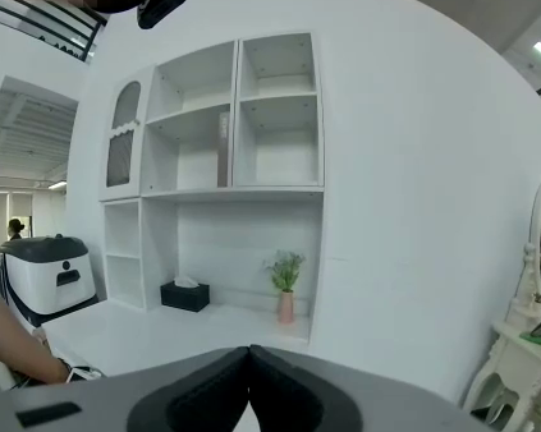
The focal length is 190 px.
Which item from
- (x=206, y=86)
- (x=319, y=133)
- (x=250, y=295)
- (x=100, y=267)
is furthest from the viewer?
(x=100, y=267)

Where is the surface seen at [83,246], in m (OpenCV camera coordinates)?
(-1.202, 0.139, 0.916)

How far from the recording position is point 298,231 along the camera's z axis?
31.66 inches

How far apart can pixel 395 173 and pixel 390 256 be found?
33.9cm

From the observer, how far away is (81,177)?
1.152m

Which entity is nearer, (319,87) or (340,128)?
(319,87)

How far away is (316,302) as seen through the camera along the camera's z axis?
21.69 inches

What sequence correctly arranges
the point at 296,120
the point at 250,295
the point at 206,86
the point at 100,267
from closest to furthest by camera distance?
the point at 296,120, the point at 250,295, the point at 206,86, the point at 100,267

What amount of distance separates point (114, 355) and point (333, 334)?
33.64 inches

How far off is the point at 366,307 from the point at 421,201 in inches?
19.73

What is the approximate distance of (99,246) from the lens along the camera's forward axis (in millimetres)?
1049

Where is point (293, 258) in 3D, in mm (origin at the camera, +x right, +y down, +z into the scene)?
(89, 161, 721)

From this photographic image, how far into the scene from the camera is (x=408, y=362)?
66.2cm

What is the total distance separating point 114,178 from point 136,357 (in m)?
0.744

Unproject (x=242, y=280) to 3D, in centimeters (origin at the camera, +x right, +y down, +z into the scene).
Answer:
(-12.7, 29.3, 83.8)

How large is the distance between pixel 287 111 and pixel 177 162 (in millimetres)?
585

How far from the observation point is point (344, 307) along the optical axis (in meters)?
0.751

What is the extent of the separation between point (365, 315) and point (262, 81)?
1162mm

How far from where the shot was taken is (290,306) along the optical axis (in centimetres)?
69.4

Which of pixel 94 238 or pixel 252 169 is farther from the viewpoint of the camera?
pixel 94 238

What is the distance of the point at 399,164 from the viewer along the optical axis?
0.743 m

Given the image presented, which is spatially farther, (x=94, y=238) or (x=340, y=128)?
(x=94, y=238)

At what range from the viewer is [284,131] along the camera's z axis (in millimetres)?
840
